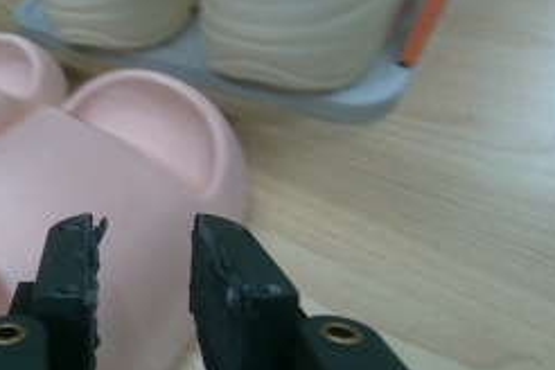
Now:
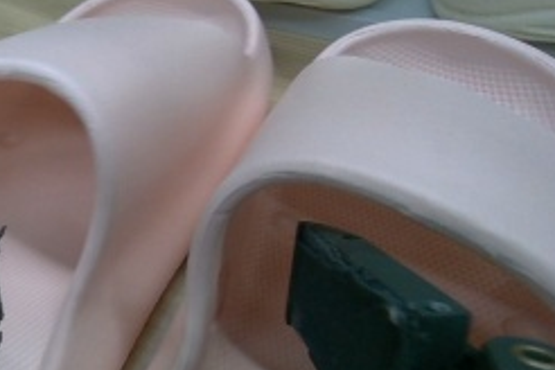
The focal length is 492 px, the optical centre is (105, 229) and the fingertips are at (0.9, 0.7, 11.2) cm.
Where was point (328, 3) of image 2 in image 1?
[115, 46]
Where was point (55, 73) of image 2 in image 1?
out of view
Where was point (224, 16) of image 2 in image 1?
[27, 64]
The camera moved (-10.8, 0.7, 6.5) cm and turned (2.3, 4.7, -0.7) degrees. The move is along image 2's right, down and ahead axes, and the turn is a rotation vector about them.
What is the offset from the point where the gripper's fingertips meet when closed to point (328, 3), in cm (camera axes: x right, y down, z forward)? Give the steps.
In image 1: (115, 46)
Lens distortion: small
Without the rotation = (115, 46) rotated by (-2.3, -4.7, 0.7) degrees = (77, 68)
Shift in x = 77 − 328 = -251 px
Pixels from centre = 77 − 105 = -28 px
Depth = (focal length × move right − pixels from centre × move ahead) / shift = (492 × (-10.8) − (-28) × 6.5) / (-251) = (-5313.6 − (-182)) / (-251) = -5131.6 / (-251) = 20.4 cm
Right of the camera = (x − centre x) × depth / focal length = (328 − 105) × 20.4 / 492 = 9.2 cm
Down from the camera = (y − centre y) × depth / focal length = (3 − 229) × 20.4 / 492 = -9.4 cm
Offset = (right, down, depth) − fingertips = (9.2, -9.4, 20.4) − (0.9, 0.7, 11.2) = (8.3, -10.1, 9.2) cm
Between the fingers? no
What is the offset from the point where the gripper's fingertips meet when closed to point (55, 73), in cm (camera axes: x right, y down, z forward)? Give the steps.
In image 1: out of view, so can't triangulate
Depth ≈ 11.6 cm
Right of the camera = (x − centre x) × depth / focal length = (55 − 105) × 11.6 / 492 = -1.2 cm
Down from the camera = (y − centre y) × depth / focal length = (73 − 229) × 11.6 / 492 = -3.7 cm
Offset = (right, down, depth) − fingertips = (-1.2, -3.7, 11.6) − (0.9, 0.7, 11.2) = (-2.1, -4.4, 0.4) cm
Between the fingers? no
